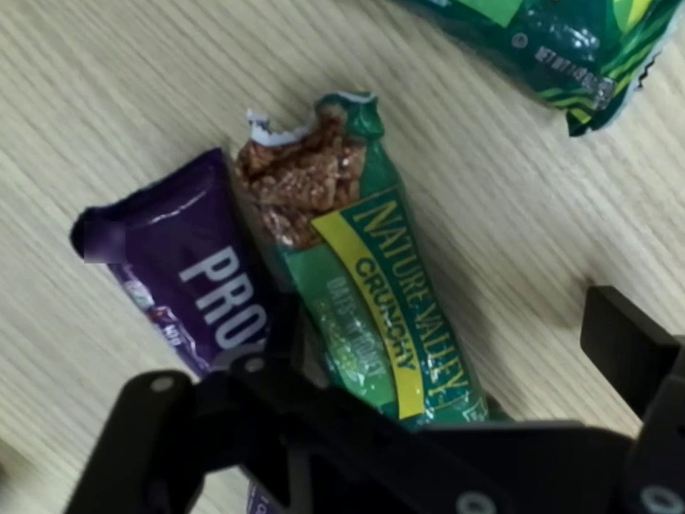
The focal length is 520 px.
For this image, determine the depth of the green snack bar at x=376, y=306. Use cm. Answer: That's 14.4 centimeters.
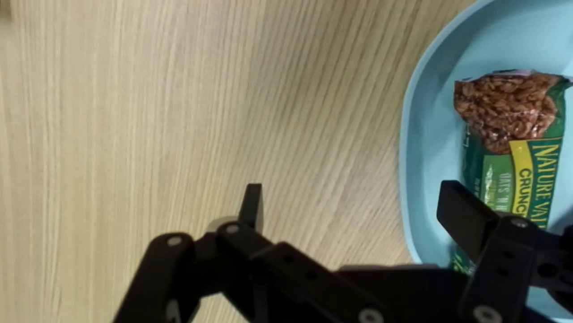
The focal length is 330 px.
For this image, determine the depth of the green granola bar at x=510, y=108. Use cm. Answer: That's 15.8 centimeters.
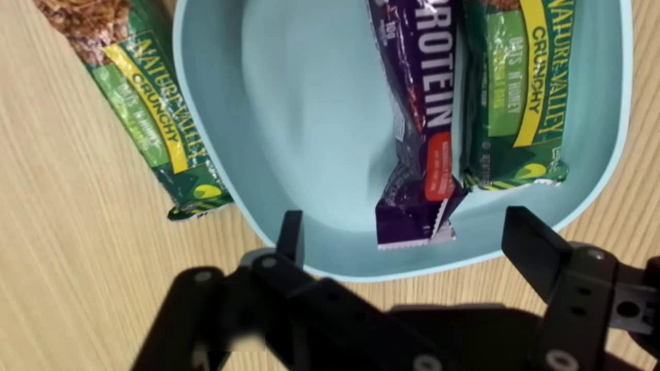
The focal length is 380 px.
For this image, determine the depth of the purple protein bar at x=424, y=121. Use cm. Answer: That's 15.4 centimeters.
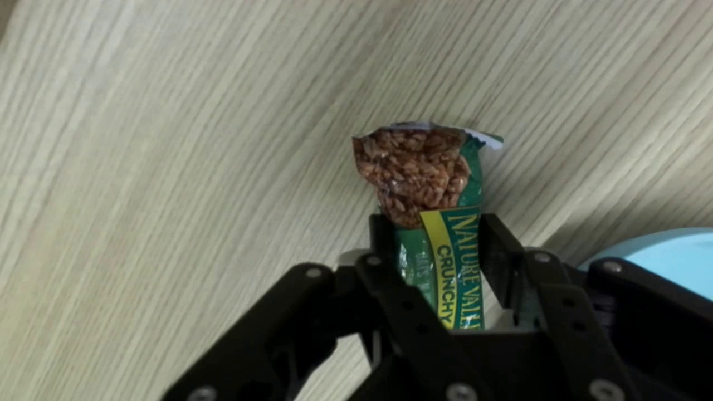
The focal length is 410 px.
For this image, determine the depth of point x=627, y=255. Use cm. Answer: That's 17.2 centimeters.
